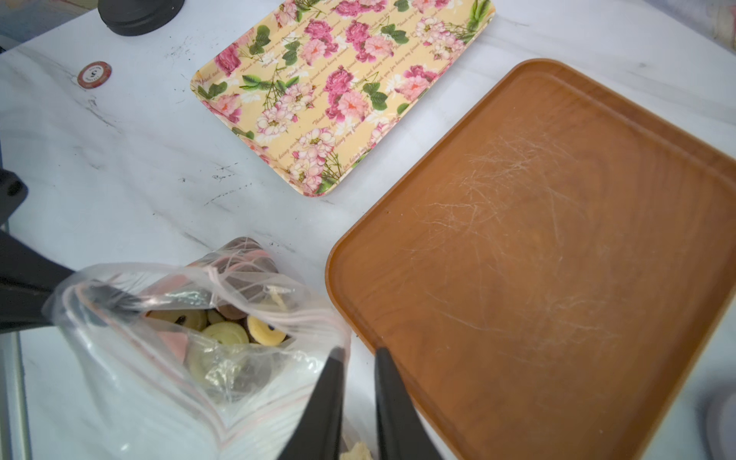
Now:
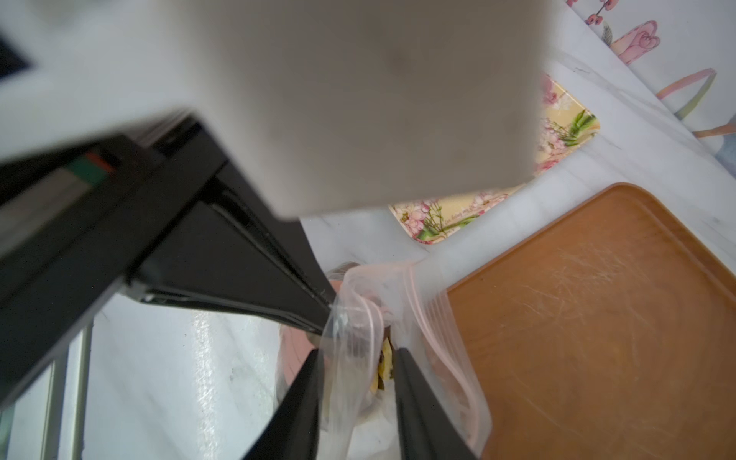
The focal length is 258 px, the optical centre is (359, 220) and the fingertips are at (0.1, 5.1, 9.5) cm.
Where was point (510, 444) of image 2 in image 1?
[433, 360]
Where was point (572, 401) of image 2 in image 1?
[493, 302]
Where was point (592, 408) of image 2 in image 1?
[515, 301]
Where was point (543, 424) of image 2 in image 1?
[465, 332]
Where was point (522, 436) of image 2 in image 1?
[443, 349]
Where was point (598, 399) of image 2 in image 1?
[521, 291]
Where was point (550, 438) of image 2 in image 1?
[473, 344]
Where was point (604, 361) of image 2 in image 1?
[525, 251]
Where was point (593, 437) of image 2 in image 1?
[519, 329]
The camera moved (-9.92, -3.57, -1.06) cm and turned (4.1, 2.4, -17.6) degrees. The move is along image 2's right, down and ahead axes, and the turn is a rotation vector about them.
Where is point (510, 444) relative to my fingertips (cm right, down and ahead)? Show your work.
Same point in image 1: (433, 360)
Lens distortion: small
Without the rotation = (433, 360) rotated by (-4.1, -2.4, 17.6) degrees = (375, 399)
Parallax in x = 375 - 510 = -135 px
Pixels from centre = 375 - 359 = 16 px
Depth = (focal length × move right - pixels from centre × move ahead) / parallax = (258 × (-9.92) - 16 × (-1.06)) / (-135) = (-2559.36 - (-16.96)) / (-135) = -2542.4 / (-135) = 18.8 cm
Right of the camera ≈ 11.1 cm
Down from the camera ≈ 15.2 cm
From the fingertips = (right, down, depth) - fingertips = (11.1, 15.2, 18.8) - (0.1, 5.1, 9.5) = (11.0, 10.1, 9.3) cm
Between the fingers? no
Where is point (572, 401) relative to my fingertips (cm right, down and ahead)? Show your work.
Same point in image 1: (493, 302)
Lens distortion: small
Without the rotation = (493, 302) rotated by (-4.1, -2.4, 17.6) degrees = (450, 357)
Parallax in x = 450 - 572 = -122 px
Pixels from centre = 450 - 359 = 91 px
Depth = (focal length × move right - pixels from centre × move ahead) / parallax = (258 × (-9.92) - 91 × (-1.06)) / (-122) = (-2559.36 - (-96.46)) / (-122) = -2462.9 / (-122) = 20.2 cm
Right of the camera ≈ 16.7 cm
Down from the camera ≈ 13.3 cm
From the fingertips = (right, down, depth) - fingertips = (16.7, 13.3, 20.2) - (0.1, 5.1, 9.5) = (16.6, 8.2, 10.7) cm
Between the fingers? no
